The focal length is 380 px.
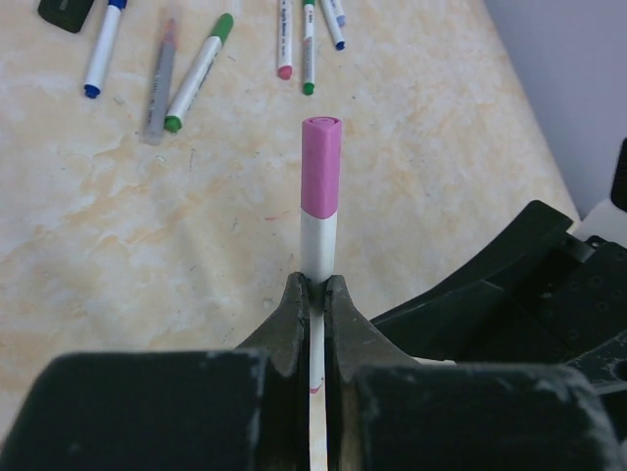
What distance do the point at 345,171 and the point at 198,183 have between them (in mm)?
144

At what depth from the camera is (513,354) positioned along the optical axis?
0.638ft

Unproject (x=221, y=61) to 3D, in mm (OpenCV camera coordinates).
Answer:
(-80, -145, 316)

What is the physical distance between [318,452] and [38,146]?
281 millimetres

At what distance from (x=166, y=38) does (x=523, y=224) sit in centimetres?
27.9

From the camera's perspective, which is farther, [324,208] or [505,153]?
[505,153]

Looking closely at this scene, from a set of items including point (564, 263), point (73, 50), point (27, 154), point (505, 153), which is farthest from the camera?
point (505, 153)

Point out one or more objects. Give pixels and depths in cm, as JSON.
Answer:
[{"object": "thin white pen barrel", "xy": [316, 245], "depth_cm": 13.1}]

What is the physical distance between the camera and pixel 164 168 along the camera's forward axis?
26.9 centimetres

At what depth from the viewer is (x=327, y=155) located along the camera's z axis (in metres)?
0.115

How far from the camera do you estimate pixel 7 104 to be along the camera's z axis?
22.5 cm

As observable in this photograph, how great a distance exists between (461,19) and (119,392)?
2.235 feet

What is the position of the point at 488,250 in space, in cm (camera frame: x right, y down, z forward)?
(8.8, 0.8, 19.8)

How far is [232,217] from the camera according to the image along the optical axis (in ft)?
0.951

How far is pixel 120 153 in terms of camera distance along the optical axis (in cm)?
25.4

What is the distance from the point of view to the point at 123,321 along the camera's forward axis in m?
0.233

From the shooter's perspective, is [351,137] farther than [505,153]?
No

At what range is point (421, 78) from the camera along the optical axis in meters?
0.475
